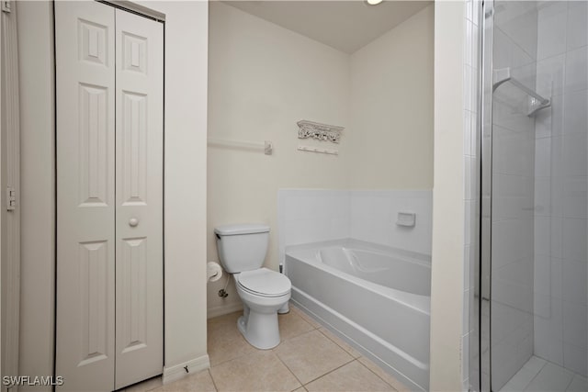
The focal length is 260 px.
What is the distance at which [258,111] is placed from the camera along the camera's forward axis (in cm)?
227

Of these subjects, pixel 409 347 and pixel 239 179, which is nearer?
pixel 409 347

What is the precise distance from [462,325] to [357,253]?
1.41m

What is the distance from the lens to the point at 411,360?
1.36m

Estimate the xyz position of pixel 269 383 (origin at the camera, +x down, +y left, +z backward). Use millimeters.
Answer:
(1011, 131, -1383)

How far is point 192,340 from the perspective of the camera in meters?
1.46

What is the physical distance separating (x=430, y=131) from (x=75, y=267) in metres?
2.45

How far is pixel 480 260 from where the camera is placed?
1.15m

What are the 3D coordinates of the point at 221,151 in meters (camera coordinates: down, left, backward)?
(-0.37, 0.59, -2.09)

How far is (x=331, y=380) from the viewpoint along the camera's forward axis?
4.61ft

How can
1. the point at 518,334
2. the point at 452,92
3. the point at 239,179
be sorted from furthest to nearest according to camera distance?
the point at 239,179 → the point at 518,334 → the point at 452,92

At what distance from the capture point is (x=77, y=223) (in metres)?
1.20

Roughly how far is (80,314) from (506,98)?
2281 millimetres

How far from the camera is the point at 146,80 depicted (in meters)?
1.32

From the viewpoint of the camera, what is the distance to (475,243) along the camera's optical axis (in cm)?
114

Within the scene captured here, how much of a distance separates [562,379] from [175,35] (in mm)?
2682

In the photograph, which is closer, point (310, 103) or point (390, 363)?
point (390, 363)

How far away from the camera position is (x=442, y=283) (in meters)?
1.18

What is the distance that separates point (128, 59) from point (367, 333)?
2.03 metres

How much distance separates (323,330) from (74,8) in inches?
92.0

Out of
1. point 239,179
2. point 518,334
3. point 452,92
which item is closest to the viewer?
point 452,92

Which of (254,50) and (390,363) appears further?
(254,50)

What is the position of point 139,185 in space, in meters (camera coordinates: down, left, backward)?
(-0.05, 0.80, -1.32)
